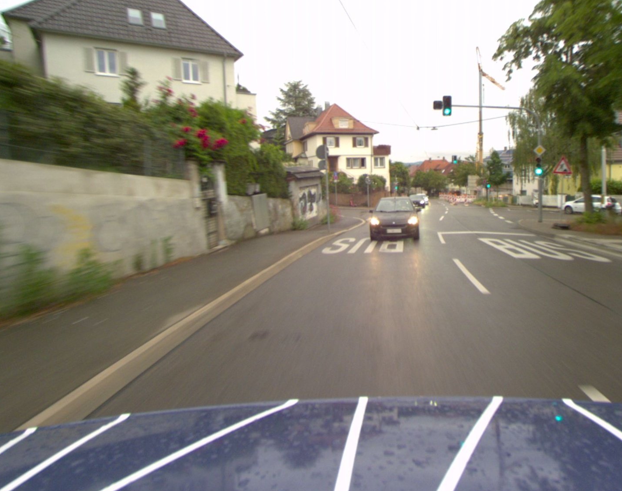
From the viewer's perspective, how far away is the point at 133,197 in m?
8.04

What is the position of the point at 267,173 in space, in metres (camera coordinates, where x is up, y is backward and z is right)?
(2.79, -15.31, -1.54)

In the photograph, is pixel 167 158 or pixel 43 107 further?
pixel 167 158

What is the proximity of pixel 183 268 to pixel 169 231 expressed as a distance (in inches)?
34.1

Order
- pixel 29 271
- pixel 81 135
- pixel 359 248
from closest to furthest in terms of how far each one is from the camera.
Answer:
1. pixel 29 271
2. pixel 81 135
3. pixel 359 248

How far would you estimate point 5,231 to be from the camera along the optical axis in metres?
5.55

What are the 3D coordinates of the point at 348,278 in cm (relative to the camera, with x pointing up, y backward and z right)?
(-63, -806, 83)

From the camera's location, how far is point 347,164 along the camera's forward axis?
52.0 meters

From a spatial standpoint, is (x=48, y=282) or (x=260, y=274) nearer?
(x=48, y=282)

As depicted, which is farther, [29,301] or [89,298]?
[89,298]

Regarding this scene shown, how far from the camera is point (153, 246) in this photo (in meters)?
8.53

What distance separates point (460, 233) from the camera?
573 inches

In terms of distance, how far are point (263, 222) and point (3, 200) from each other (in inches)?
371

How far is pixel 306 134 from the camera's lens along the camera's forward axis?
57324 mm

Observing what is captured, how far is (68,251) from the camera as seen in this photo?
652cm

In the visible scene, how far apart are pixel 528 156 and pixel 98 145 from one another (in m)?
36.6

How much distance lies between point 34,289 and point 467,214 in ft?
75.0

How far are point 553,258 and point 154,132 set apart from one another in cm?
998

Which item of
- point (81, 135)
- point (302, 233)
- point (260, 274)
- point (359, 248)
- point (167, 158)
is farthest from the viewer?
point (302, 233)

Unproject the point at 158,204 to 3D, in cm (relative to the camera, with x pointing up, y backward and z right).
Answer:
(91, -880, -310)

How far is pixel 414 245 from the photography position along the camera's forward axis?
11891mm

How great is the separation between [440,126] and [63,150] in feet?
82.5

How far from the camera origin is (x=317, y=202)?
2192 centimetres
